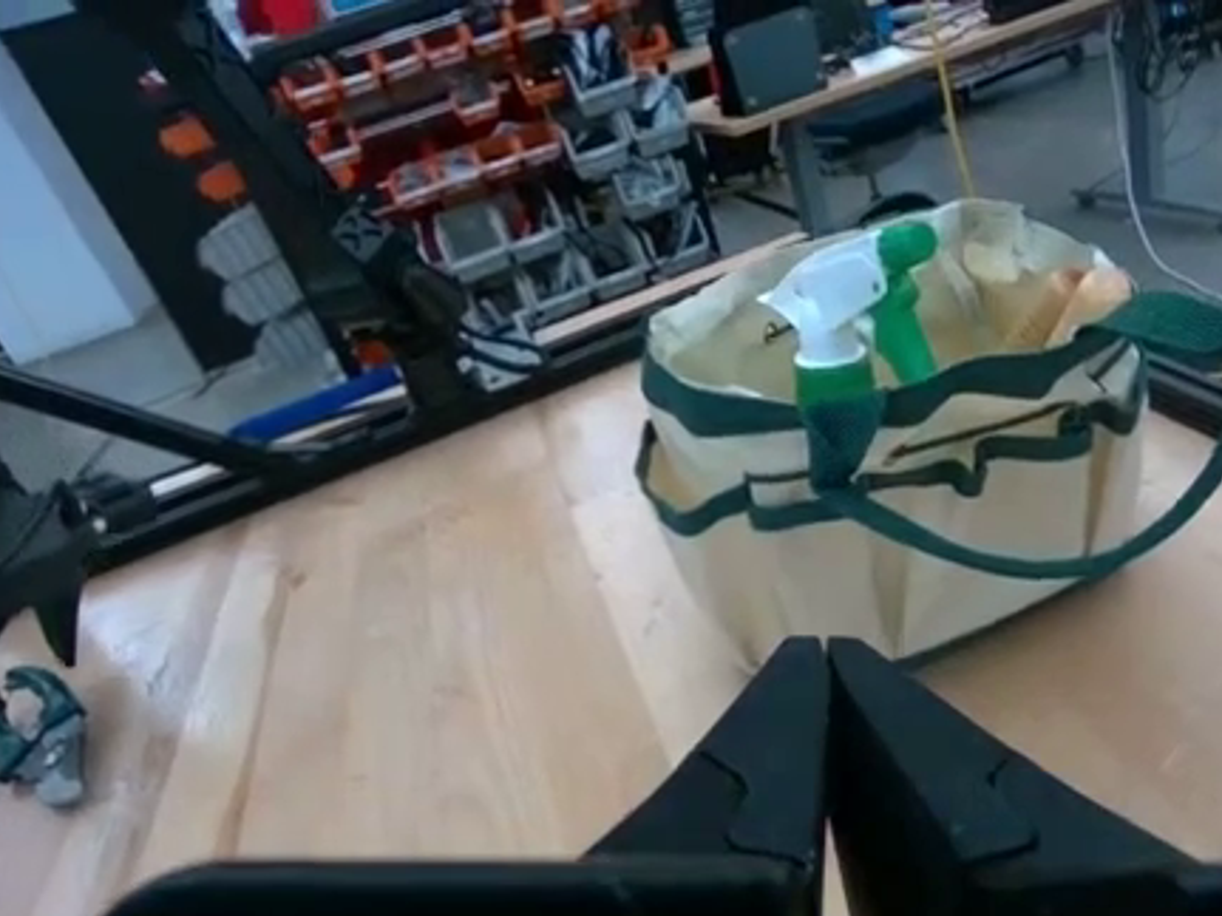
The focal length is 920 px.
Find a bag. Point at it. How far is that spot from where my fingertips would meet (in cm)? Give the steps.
Where the fingertips would meet: pixel (815, 674), depth ≈ 10.9 cm
Bag: pixel (883, 514), depth ≈ 27.7 cm
Forward = object depth − fingertip depth = 27.7 − 10.9 = 16.8 cm
Right of the fingertips ≈ 3.7 cm
Down from the fingertips ≈ -2.0 cm
Straight-line distance = √(forward² + right² + down²) = √(16.8² + 3.7² + (-2.0)²) = 17.3 cm
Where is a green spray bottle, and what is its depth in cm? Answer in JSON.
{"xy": [846, 293], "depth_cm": 32.7}
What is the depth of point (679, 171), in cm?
228.4
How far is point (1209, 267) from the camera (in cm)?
262.8
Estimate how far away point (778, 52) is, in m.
2.20
